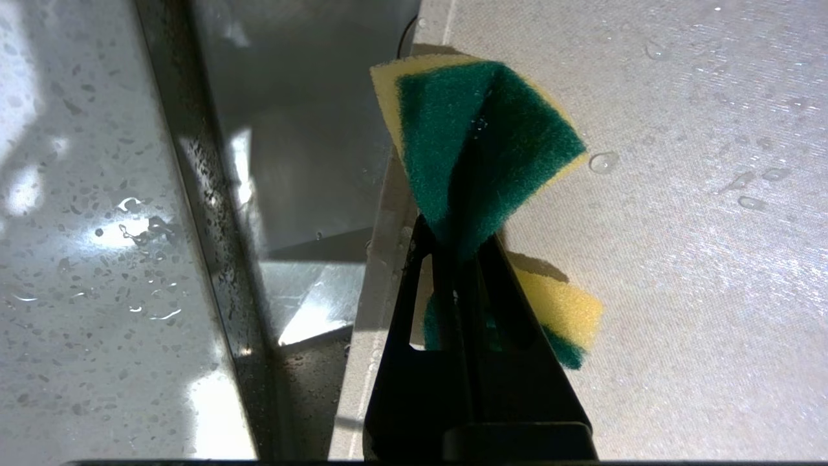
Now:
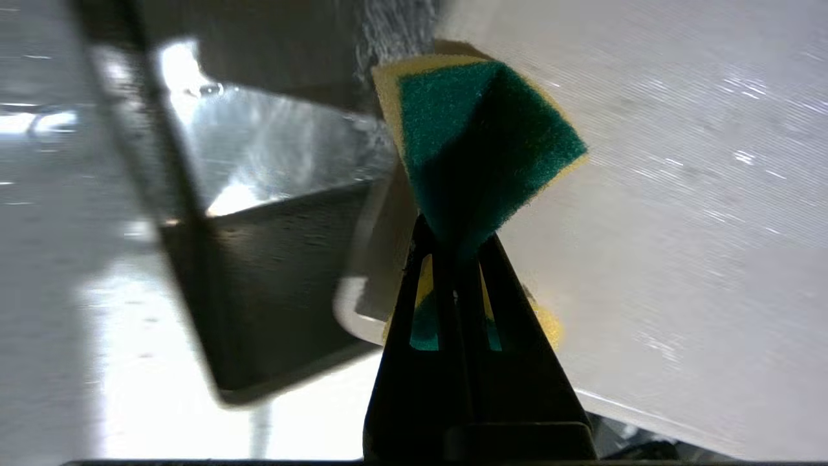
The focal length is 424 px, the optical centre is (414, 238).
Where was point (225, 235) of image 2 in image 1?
[288, 363]
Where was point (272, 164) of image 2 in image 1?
[330, 296]
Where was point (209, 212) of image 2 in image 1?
[276, 343]
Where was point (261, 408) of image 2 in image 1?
out of view
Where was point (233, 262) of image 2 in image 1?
[294, 392]
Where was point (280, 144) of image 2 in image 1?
[337, 279]
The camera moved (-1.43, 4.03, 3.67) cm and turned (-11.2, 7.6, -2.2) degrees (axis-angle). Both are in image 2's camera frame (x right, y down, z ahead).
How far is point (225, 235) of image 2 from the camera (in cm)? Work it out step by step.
Same point in image 1: (288, 363)
Lens distortion: small
With the camera's turn undone = (288, 363) rotated by (11.2, -7.6, 2.2) degrees = (227, 275)
Parallax in y = 275 - 235 = 40 px
Pixels from centre = 275 - 238 = 37 px
Depth = (focal length * move down - pixels from centre * move ahead) / parallax = (424 * 4.03 - 37 * 3.67) / 40 = (1708.72 - 135.79) / 40 = 1572.93 / 40 = 39.3 cm
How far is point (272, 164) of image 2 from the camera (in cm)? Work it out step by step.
Same point in image 1: (330, 296)
Lens distortion: small
With the camera's turn undone = (330, 296) rotated by (11.2, -7.6, 2.2) degrees = (270, 209)
Parallax in y = 209 - 164 = 45 px
Pixels from centre = 209 - 238 = -29 px
Depth = (focal length * move down - pixels from centre * move ahead) / parallax = (424 * 4.03 - (-29) * 3.67) / 45 = (1708.72 - (-106.43)) / 45 = 1815.15 / 45 = 40.3 cm
